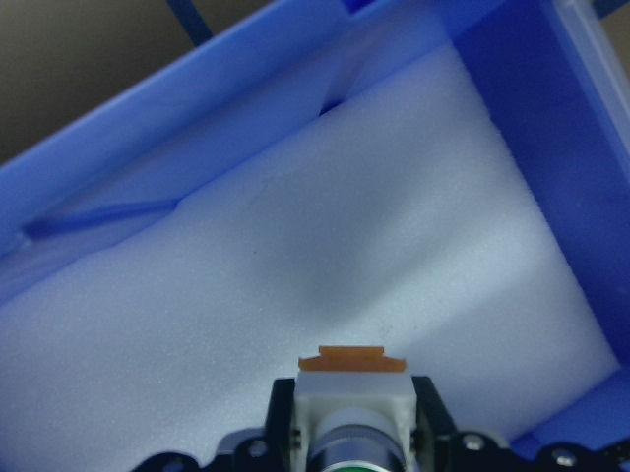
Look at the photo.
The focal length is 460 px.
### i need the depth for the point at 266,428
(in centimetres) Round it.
13 centimetres

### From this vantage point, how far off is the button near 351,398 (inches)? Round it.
5 inches

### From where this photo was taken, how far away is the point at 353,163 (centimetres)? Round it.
22 centimetres

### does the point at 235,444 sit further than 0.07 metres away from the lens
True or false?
true

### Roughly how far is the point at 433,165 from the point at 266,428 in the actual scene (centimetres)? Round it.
15 centimetres

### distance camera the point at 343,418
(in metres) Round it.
0.13 metres

